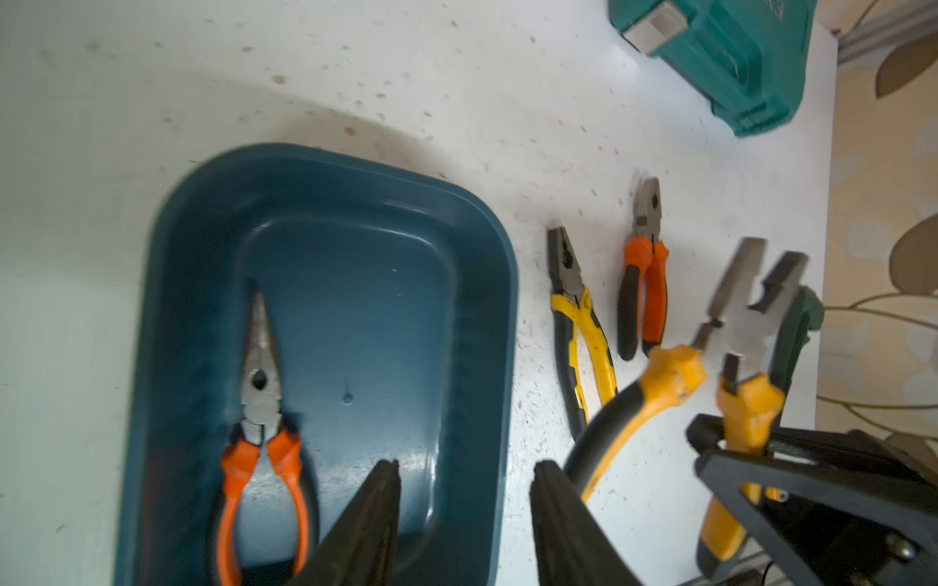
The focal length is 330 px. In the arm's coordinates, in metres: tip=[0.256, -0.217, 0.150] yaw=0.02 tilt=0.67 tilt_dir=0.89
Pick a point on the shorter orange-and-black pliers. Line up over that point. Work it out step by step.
Shorter orange-and-black pliers: pixel (644, 294)
Spot straight below the gripper: (374, 377)
Gap right in the image ≈ 0.250 m
Gap up in the image ≈ 0.053 m
Image right, in the arm's axes = (cos(yaw), sin(yaw)) = (cos(0.02), sin(0.02)) = (1.000, 0.020)
Image up, in the arm's axes = (-sin(yaw), cos(yaw)) = (-0.020, 1.000)
Move = gap right · image right + gap up · image up = 0.250 · (1.000, 0.020) + 0.053 · (-0.020, 1.000) = (0.249, 0.058) m
Target = tip + move = (0.256, -0.217) + (0.249, 0.058) = (0.505, -0.159) m
Distance to move = √(0.249² + 0.058²) = 0.256 m
Already lined up (within 0.02 m)? 0.256 ≥ 0.02, so no
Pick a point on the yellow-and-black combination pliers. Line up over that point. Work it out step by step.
Yellow-and-black combination pliers: pixel (578, 324)
Spot straight below the gripper: (374, 377)
Gap right in the image ≈ 0.169 m
Gap up in the image ≈ 0.028 m
Image right, in the arm's axes = (cos(yaw), sin(yaw)) = (cos(0.02), sin(0.02)) = (1.000, 0.020)
Image up, in the arm's axes = (-sin(yaw), cos(yaw)) = (-0.020, 1.000)
Move = gap right · image right + gap up · image up = 0.169 · (1.000, 0.020) + 0.028 · (-0.020, 1.000) = (0.168, 0.031) m
Target = tip + move = (0.256, -0.217) + (0.168, 0.031) = (0.424, -0.186) m
Distance to move = √(0.168² + 0.031²) = 0.171 m
Already lined up (within 0.02 m)? 0.171 ≥ 0.02, so no
